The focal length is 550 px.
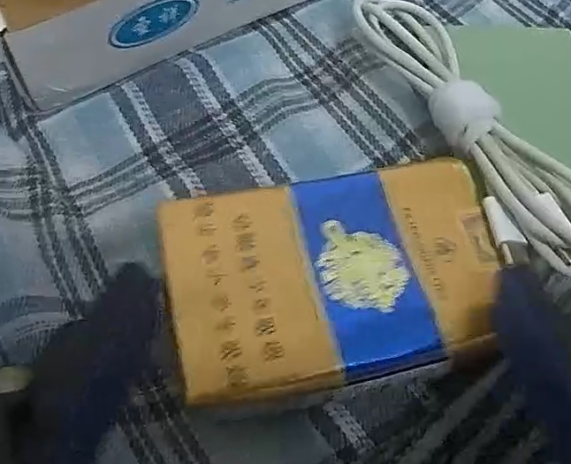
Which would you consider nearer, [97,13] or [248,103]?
[97,13]

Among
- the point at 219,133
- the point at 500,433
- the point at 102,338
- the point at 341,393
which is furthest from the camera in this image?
the point at 219,133

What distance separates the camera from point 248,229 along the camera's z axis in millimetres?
130

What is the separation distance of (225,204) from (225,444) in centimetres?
5.9

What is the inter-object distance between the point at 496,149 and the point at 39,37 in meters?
0.14

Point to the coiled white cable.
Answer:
(481,132)

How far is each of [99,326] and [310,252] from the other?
55mm

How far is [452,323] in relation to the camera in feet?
0.39

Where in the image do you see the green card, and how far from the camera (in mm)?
(557,103), 170 mm

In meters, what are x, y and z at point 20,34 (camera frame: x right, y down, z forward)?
(-0.077, -0.052, 0.134)

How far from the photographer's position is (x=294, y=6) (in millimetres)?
196

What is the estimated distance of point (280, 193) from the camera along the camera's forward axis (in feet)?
0.44

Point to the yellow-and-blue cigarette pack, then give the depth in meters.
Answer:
(328, 280), 0.123 meters

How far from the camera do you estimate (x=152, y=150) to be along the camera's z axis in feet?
0.54

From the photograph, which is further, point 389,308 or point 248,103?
point 248,103

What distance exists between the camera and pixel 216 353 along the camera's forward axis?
0.377 ft

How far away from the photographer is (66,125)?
16.2cm

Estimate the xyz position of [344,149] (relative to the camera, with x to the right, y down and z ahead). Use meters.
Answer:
(0.018, -0.025, 0.167)

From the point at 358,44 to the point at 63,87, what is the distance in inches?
4.16

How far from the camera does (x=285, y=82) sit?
17.7cm
